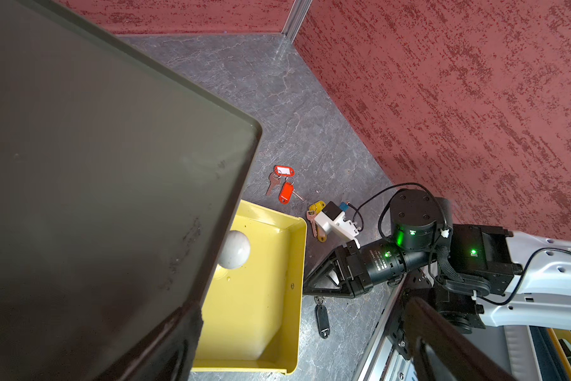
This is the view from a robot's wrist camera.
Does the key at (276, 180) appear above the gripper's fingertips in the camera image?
Yes
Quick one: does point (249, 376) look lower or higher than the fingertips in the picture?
Lower
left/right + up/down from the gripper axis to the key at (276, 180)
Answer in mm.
Left: 54 mm / down: 98 mm
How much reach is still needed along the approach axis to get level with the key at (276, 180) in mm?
341 mm
